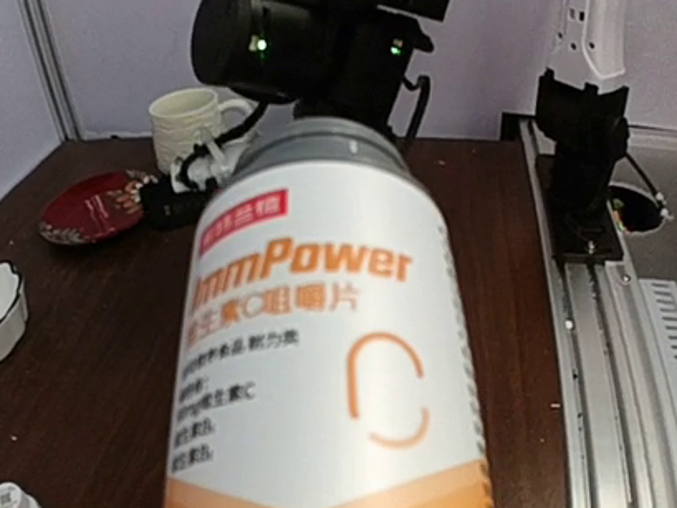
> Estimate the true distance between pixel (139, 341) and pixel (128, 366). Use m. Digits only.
0.028
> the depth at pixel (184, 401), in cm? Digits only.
7.7
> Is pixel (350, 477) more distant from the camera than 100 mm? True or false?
False
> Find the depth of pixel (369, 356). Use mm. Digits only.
71
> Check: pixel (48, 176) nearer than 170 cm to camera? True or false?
True
